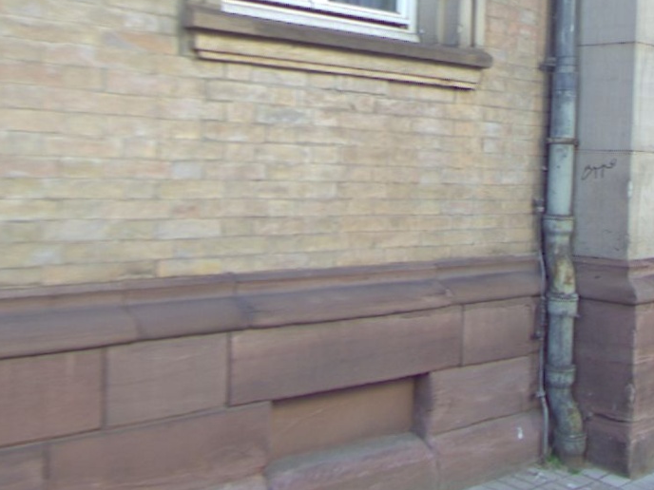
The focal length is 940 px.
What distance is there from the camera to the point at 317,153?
3563 mm

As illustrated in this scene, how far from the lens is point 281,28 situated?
3.31 m

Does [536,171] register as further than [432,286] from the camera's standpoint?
Yes

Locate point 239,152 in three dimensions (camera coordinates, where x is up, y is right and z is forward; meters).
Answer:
(0.32, -0.31, 3.31)

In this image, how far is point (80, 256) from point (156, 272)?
273 millimetres

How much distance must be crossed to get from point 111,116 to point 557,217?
2.31 meters

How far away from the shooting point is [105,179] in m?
2.98

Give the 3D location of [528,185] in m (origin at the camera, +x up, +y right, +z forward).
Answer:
(0.28, 0.95, 4.49)

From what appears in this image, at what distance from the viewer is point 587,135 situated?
447 cm

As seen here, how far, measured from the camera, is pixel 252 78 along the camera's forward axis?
3.33 metres

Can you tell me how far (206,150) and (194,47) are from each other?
0.34 meters

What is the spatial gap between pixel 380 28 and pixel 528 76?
1062mm

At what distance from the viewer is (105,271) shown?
2.99 m

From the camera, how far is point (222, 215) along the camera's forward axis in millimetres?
3290

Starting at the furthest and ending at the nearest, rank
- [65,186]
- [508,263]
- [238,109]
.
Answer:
[508,263]
[238,109]
[65,186]

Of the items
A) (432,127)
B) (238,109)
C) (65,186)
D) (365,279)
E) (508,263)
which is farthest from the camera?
(508,263)

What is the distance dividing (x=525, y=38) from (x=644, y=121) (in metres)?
0.66

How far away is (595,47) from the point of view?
4440 millimetres

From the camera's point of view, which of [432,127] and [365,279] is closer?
[365,279]

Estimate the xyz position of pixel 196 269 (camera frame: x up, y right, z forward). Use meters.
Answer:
(-0.08, -0.46, 3.28)

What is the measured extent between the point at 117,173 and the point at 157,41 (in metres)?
0.45

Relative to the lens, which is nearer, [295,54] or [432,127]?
[295,54]

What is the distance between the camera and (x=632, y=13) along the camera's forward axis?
4.29 m
